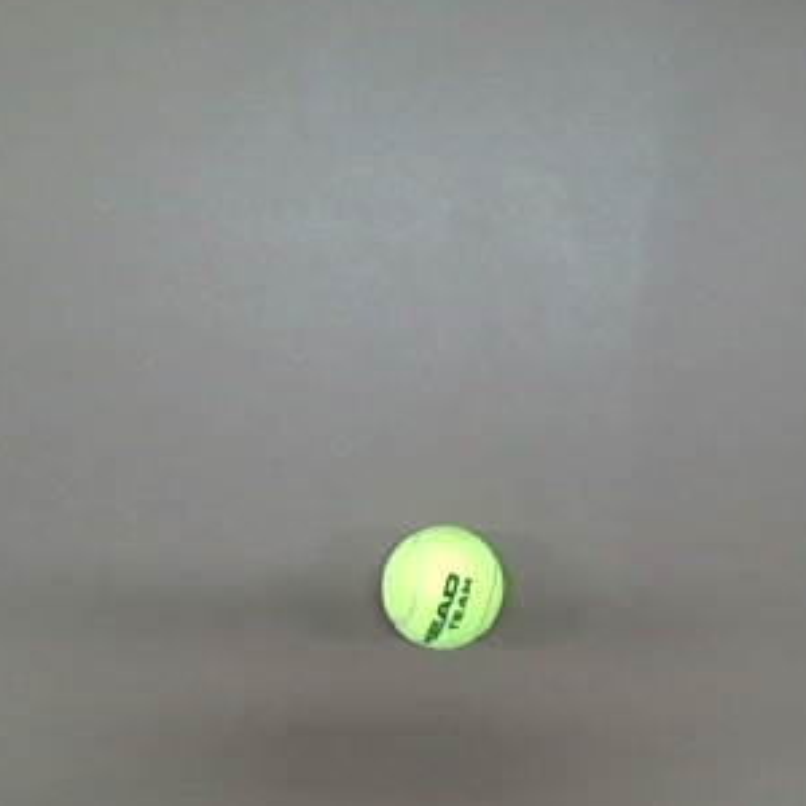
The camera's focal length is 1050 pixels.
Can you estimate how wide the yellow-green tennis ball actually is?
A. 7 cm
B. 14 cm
A
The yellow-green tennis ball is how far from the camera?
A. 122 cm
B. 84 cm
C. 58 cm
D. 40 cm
C
